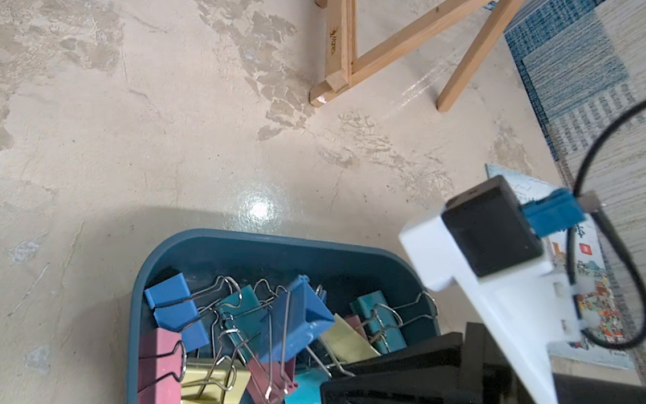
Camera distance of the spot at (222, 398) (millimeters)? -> The distance between the camera and the spot at (222, 398) comes out to 242 millimetres.
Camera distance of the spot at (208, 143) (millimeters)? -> The distance between the camera and the spot at (208, 143) comes out to 337 millimetres.
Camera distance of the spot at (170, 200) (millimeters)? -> The distance between the camera and the spot at (170, 200) comes out to 293 millimetres.
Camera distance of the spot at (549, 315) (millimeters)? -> The distance between the camera and the spot at (549, 315) comes out to 175 millimetres.
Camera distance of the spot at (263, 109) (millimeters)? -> The distance between the camera and the spot at (263, 109) comes out to 392 millimetres.
